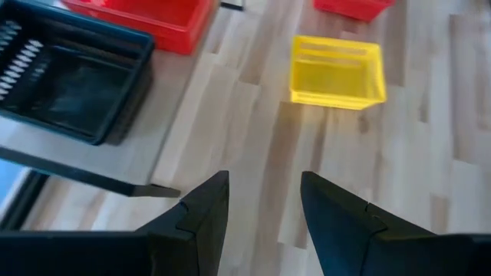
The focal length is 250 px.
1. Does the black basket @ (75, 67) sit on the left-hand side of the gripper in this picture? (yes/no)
yes
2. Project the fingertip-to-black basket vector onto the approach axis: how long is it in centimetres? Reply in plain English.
Projected onto the approach axis, the distance from the fingertips to the black basket comes to 19cm.
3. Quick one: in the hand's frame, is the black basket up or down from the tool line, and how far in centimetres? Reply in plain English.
Seen from the wrist camera, the black basket sits off the gripper axis vertically, at 4cm up.
